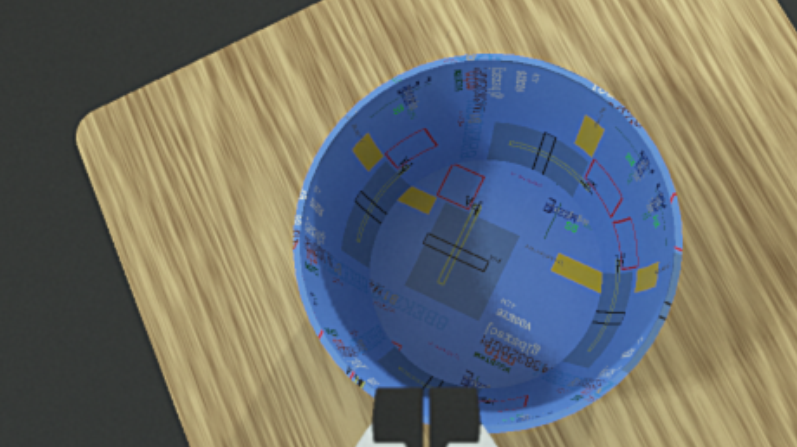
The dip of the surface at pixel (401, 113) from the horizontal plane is 87°.
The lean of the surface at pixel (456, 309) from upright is 90°.
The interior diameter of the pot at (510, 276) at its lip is 6 inches.
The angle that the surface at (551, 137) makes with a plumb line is 11°.
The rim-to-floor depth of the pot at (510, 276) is 3 inches.
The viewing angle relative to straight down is 15°.
